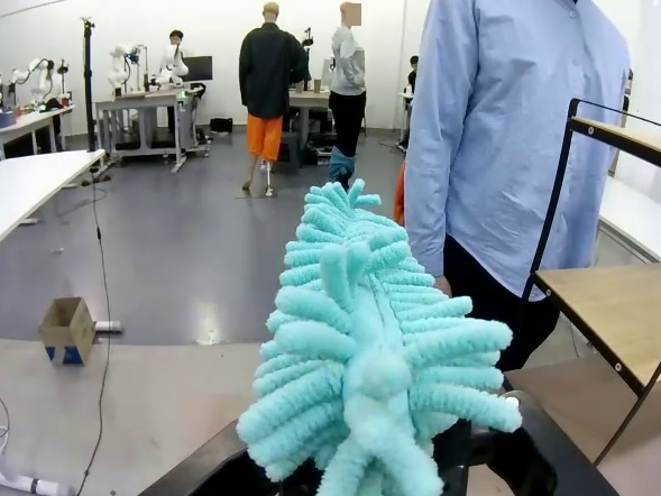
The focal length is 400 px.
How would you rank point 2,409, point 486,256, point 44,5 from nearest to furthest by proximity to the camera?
point 486,256 → point 2,409 → point 44,5

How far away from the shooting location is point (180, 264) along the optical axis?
97.69 inches

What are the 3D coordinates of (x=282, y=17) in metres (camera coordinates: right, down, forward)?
(-0.700, -3.293, 5.117)

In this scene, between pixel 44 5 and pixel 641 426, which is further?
pixel 44 5

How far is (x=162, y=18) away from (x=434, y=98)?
5.668 meters

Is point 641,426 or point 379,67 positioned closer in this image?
point 641,426

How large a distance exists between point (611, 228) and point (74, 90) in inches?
250.96

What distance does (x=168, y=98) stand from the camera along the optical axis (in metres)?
3.723

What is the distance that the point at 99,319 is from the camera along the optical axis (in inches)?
75.95

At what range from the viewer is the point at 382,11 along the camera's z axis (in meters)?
5.355

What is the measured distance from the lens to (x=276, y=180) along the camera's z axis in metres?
3.927

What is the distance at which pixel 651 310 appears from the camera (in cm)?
35.5

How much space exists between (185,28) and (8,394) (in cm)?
518.6

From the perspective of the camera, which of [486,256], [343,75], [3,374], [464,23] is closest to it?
[464,23]

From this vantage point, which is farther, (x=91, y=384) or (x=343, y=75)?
(x=343, y=75)

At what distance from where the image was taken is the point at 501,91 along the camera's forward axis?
587mm

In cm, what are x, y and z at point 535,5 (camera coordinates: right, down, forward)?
(33.9, -41.0, 53.0)

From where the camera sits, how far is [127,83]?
4100mm

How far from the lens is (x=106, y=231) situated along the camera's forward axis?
282.7 cm

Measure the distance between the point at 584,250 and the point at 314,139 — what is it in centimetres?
426.5

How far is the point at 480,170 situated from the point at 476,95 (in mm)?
129

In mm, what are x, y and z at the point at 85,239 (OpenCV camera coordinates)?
(-1862, -77, 2698)

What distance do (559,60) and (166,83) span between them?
4.536 meters
